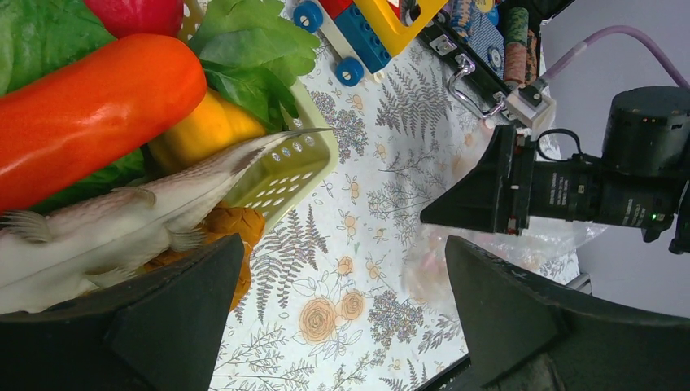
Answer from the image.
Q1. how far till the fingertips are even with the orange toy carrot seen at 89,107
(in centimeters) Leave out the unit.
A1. 3.8

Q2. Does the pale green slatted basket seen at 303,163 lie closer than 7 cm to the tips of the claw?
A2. nope

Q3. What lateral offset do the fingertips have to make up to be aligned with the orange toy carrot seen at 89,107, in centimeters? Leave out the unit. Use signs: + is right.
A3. -10.3

